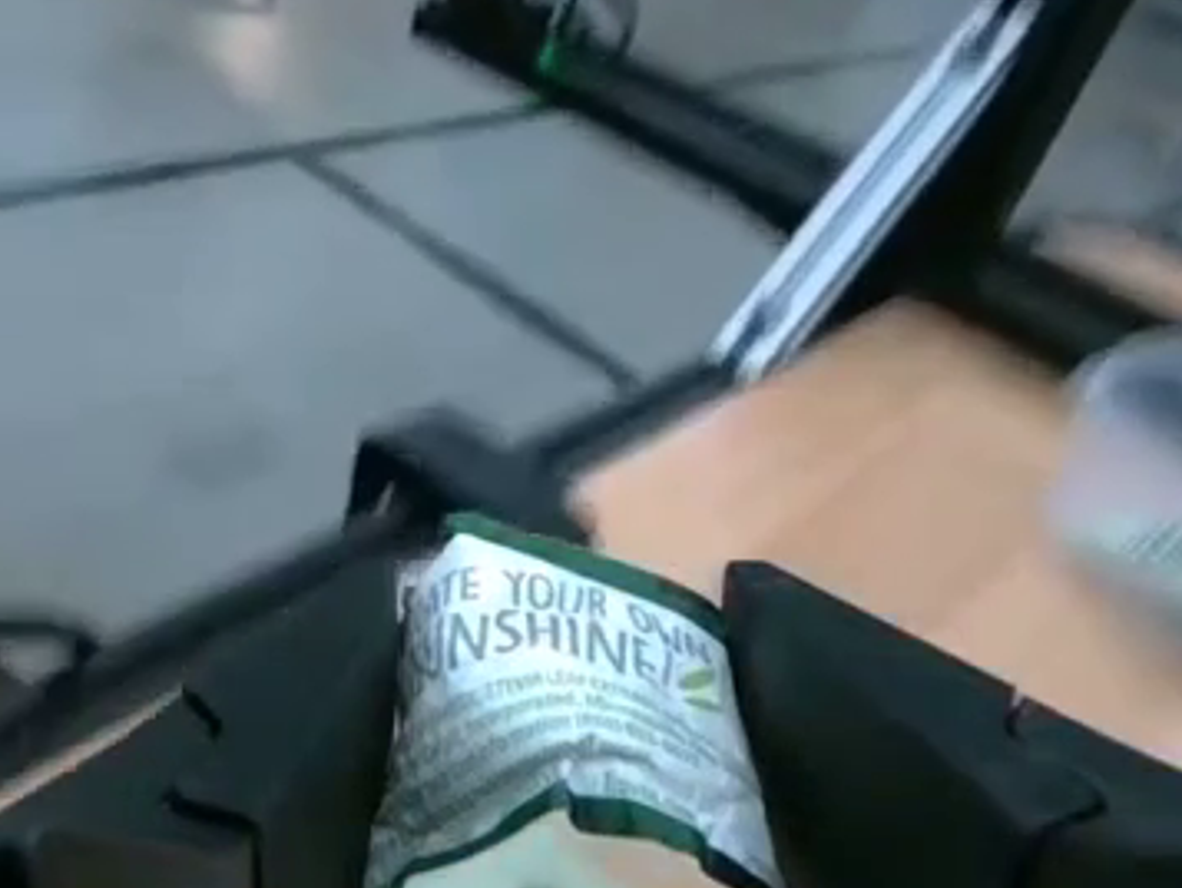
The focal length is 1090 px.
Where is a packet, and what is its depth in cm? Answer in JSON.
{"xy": [567, 723], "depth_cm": 8.8}
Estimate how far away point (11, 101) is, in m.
2.13
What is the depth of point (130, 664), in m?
0.20
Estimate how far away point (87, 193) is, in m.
1.92
